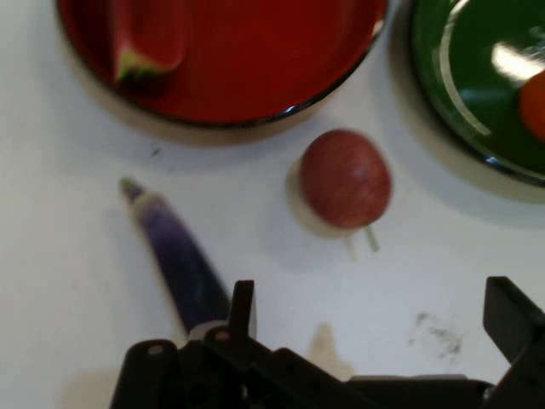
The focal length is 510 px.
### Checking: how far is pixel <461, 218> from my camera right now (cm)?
37.3 centimeters

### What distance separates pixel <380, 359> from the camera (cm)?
34.3 centimeters

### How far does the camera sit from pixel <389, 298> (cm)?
35.4 centimeters

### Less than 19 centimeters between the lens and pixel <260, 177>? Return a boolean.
False

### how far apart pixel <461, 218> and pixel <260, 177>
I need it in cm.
14.8 centimeters

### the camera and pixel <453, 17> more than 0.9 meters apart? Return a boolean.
False

